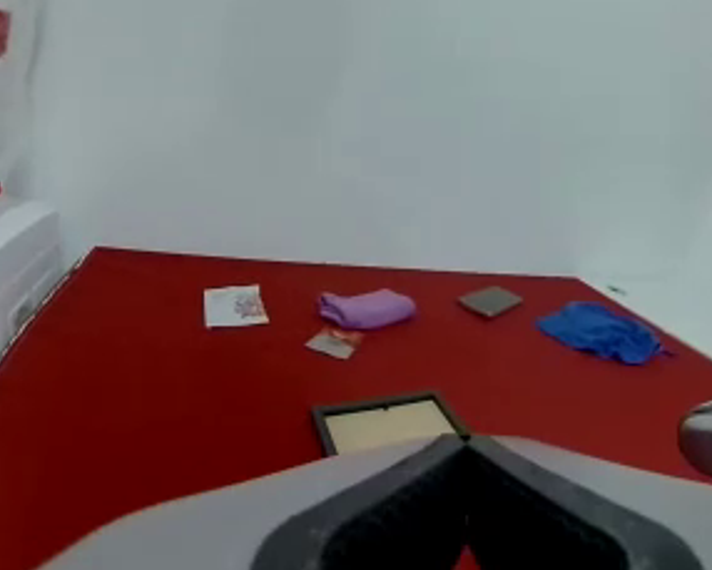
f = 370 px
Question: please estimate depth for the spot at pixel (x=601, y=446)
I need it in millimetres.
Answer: Estimated at 380 mm.

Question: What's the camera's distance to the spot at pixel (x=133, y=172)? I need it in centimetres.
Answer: The depth is 64.1 cm.

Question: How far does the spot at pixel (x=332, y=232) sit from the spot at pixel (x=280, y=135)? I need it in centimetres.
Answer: About 21.5 cm, straight-line.

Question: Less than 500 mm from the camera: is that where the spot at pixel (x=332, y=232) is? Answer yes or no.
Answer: No.

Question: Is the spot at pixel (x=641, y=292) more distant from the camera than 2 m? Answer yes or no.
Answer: No.

